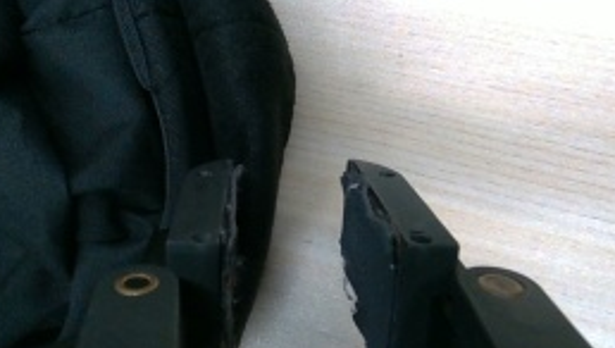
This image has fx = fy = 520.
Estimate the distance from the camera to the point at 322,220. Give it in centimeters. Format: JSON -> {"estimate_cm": 16.2}
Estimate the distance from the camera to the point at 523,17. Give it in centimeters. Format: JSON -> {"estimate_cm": 14.8}
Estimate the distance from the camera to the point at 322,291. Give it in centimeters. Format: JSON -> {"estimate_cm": 16.4}
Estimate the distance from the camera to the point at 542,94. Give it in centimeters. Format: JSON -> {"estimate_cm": 15.0}
